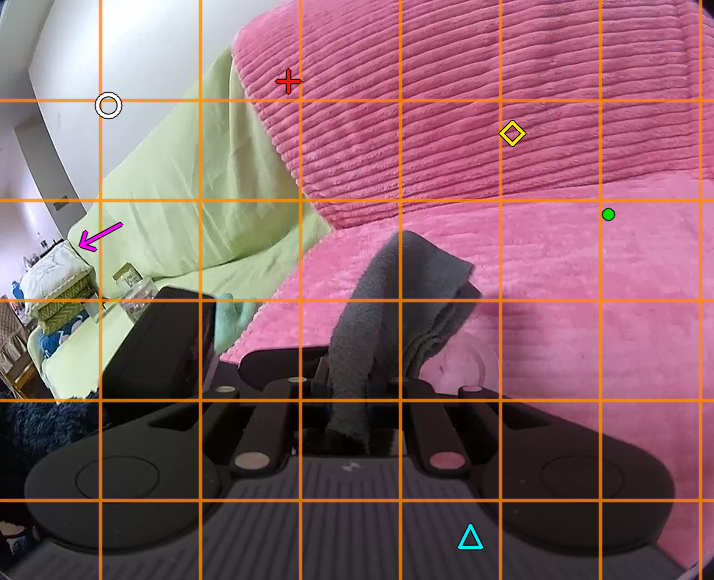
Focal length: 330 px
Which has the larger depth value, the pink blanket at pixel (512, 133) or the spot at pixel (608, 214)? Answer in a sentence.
The farther one is the pink blanket at pixel (512, 133).
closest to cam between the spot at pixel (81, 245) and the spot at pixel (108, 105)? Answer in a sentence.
That would be the spot at pixel (108, 105).
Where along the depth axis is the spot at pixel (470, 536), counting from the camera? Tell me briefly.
Somewhere near 37 mm.
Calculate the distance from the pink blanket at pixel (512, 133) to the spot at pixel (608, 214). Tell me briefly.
Straight line: 170 mm.
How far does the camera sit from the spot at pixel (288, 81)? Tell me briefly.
Depth: 458 mm.
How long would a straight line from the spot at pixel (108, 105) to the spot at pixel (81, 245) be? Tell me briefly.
roughly 734 mm
